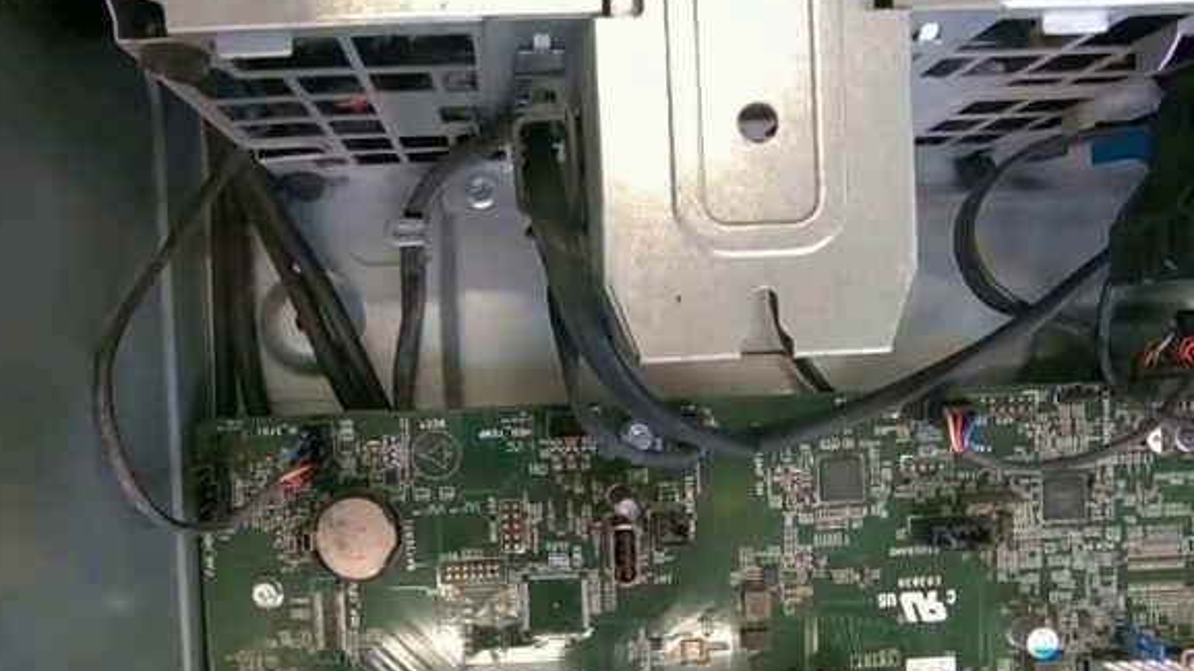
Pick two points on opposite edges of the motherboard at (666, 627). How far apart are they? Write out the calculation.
Physical size ≈ 25.2 cm
Endpoints: (205, 604), (1180, 654)
Size in the image = sqrt((1180 - 205)^2 + (654 - 604)^2) = 976 px
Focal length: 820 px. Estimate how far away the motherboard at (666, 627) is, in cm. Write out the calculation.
Distance = focal length * physical size / size in the image = 820 * 25.2 / 976 = 21.2 cm
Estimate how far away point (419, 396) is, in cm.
22.1
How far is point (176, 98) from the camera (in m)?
0.200
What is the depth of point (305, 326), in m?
0.214
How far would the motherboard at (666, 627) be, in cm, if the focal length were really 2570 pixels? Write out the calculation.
Distance = focal length * physical size / size in the image = 2570 * 25.2 / 976 = 66.4 cm
